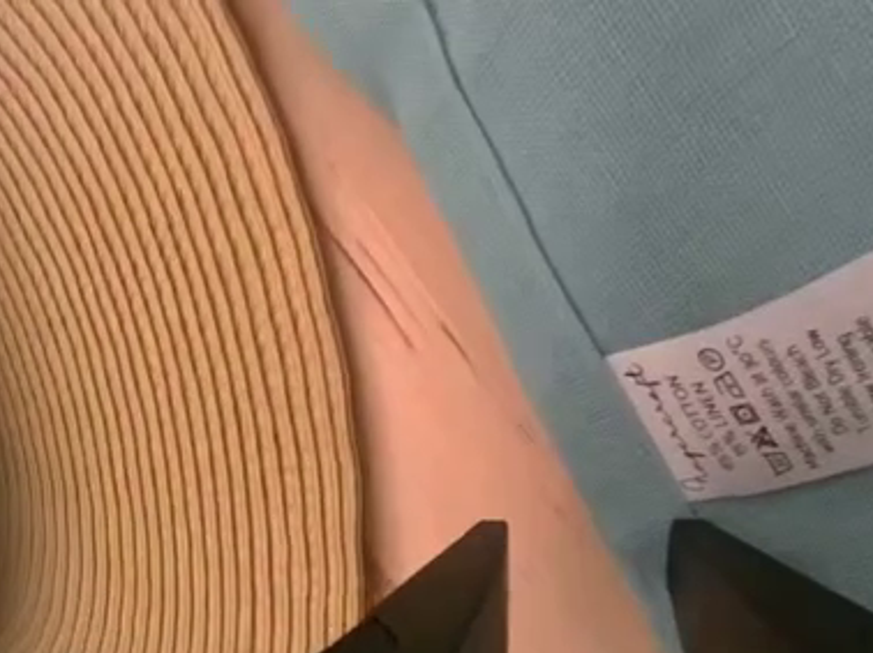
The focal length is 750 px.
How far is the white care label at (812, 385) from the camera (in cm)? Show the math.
Real span ≈ 2.3 cm
Edge pixels: (776, 299), (849, 472)
Span in the image = √((849 − 776)² + (472 − 299)²) = 188 px
Distance from the camera = focal length × real span ÷ span in the image = 750 × 2.3 ÷ 188 = 9.2 cm
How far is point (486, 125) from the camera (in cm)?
9.9
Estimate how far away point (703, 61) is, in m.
0.085
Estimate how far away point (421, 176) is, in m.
0.106
